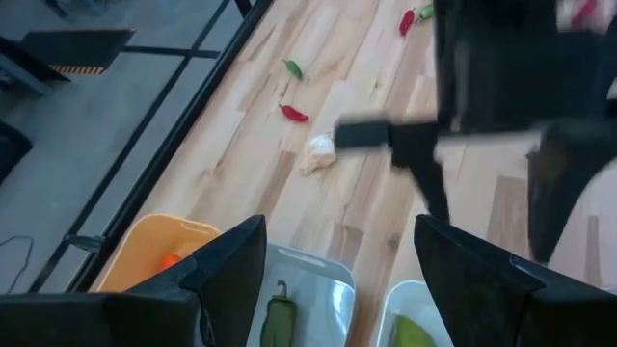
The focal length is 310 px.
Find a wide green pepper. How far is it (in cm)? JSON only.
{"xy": [277, 329], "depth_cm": 33.7}
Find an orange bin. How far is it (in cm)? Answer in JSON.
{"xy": [161, 235], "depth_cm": 40.9}
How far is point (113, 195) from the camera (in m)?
1.765
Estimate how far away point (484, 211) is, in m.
0.364
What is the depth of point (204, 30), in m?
2.233
